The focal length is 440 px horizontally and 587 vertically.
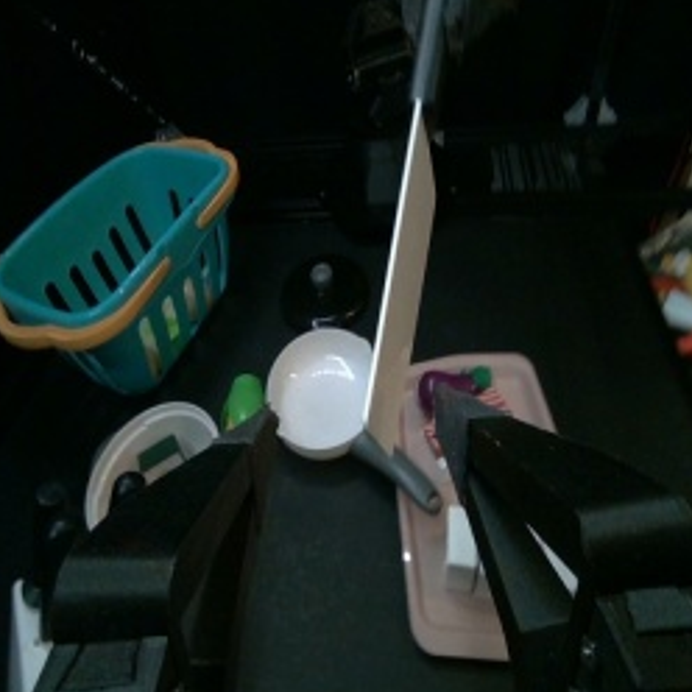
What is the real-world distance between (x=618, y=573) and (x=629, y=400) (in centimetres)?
45.6

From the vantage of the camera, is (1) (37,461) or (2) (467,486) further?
(1) (37,461)

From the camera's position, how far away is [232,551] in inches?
4.46

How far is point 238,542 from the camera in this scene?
0.12 m

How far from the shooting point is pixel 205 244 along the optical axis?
0.51 metres

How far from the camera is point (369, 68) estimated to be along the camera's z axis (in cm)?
58.1

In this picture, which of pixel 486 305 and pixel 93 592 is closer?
pixel 93 592

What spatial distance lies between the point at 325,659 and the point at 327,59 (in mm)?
701

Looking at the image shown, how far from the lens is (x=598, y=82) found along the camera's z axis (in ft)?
2.41

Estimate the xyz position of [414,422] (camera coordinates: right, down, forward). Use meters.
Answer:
(0.071, 0.060, 0.453)

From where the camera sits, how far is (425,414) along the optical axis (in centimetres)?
45.1

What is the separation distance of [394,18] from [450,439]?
545mm

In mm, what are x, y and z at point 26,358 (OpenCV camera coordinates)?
(-409, 12, 544)

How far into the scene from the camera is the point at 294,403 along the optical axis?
18.38 inches

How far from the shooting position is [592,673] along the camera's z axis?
73 mm

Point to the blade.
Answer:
(408, 252)

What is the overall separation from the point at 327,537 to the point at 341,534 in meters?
0.01

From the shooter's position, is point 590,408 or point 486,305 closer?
point 590,408
